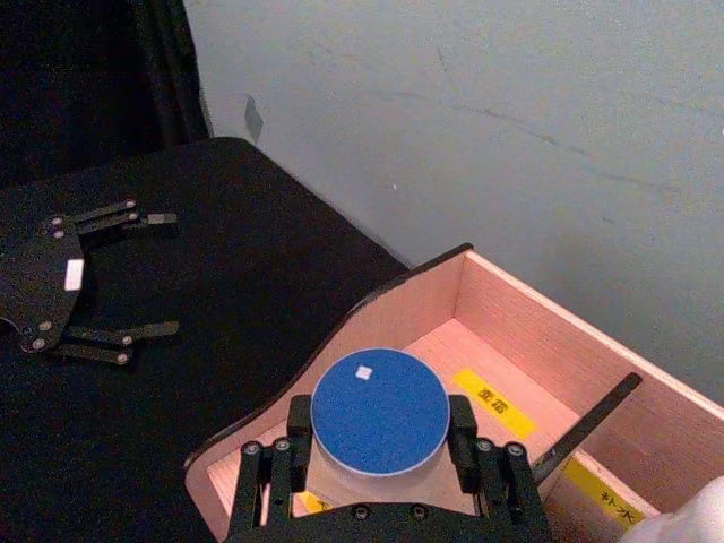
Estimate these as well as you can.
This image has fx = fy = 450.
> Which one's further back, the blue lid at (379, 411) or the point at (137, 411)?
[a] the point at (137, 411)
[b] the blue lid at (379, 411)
[a]
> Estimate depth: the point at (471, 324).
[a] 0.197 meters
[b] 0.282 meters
[b]
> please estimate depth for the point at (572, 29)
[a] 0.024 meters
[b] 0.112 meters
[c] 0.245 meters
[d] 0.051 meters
[c]
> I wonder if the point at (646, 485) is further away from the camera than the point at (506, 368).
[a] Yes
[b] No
[b]
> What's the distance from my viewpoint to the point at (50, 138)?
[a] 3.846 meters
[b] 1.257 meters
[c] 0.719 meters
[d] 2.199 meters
[c]
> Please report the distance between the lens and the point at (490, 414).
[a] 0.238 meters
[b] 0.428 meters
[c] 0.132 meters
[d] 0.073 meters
[a]
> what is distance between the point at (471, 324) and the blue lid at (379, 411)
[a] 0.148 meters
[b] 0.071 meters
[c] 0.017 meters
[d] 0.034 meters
[a]
